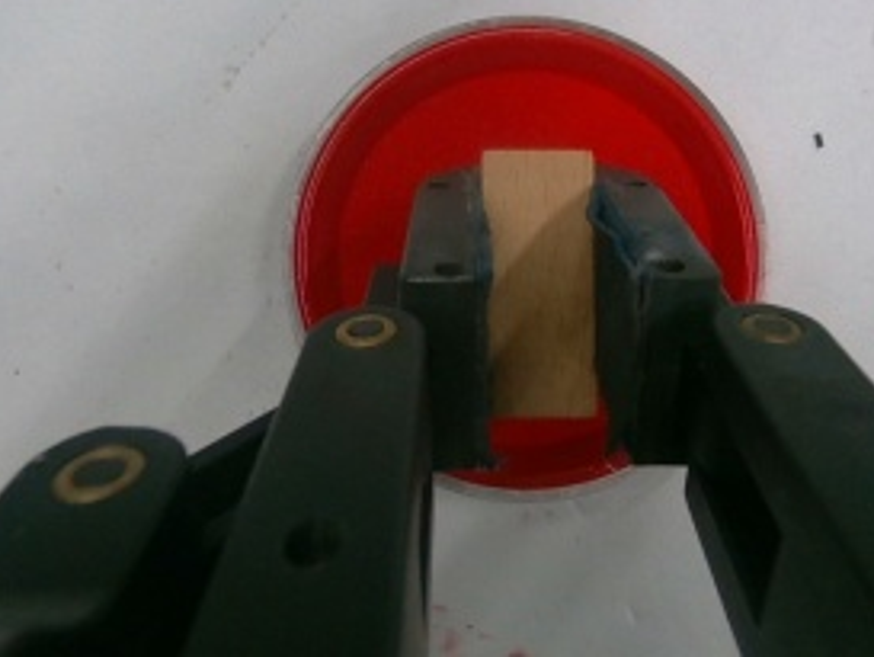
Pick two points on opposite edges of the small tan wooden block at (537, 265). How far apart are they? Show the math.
Actual size ≈ 3.8 cm
Edges: (537, 152), (537, 415)
Size in pixels = 415 - 152 = 263 px
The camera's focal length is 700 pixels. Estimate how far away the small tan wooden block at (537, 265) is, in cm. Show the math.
Depth = focal length × actual size / size in pixels = 700 × 3.8 / 263 = 10.1 cm
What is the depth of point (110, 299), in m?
0.13
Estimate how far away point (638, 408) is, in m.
0.08
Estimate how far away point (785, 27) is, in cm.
12.9
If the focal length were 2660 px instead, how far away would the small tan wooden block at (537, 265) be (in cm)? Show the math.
Depth = focal length × actual size / size in pixels = 2660 × 3.8 / 263 = 38.4 cm
